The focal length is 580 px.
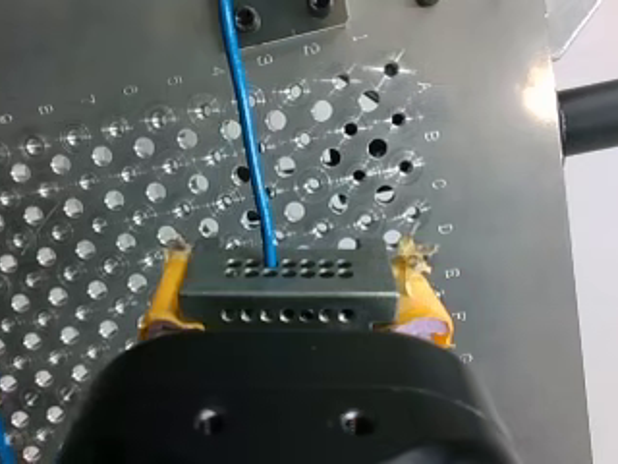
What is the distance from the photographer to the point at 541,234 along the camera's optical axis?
25.1 centimetres

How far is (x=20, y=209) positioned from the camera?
0.267 meters

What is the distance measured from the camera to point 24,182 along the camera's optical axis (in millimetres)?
264

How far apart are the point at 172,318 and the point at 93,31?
0.181m

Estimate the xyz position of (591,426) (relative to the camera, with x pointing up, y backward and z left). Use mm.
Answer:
(-95, -288, -138)

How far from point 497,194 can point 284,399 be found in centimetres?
19.6

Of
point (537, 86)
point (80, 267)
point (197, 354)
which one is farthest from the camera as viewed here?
point (80, 267)

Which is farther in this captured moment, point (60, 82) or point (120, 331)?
point (120, 331)

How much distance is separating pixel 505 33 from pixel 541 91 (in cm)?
2.8

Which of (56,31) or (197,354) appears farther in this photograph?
(56,31)

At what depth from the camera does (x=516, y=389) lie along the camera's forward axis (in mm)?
268

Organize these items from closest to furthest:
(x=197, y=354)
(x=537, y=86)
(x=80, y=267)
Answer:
(x=197, y=354) < (x=537, y=86) < (x=80, y=267)

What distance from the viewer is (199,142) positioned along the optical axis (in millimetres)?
253

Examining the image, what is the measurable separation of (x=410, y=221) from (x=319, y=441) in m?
0.193

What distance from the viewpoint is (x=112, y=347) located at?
0.280m

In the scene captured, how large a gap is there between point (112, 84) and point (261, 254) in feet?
0.536

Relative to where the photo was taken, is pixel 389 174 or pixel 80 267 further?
pixel 80 267

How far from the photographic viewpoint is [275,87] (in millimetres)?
245

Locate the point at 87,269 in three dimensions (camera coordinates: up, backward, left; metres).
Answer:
(-0.018, -0.272, 0.105)

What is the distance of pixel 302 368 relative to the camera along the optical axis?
0.262ft

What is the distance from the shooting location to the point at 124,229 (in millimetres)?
265

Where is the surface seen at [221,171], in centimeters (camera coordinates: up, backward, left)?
(2.7, -25.5, 3.9)

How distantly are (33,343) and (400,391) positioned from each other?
25.8 centimetres
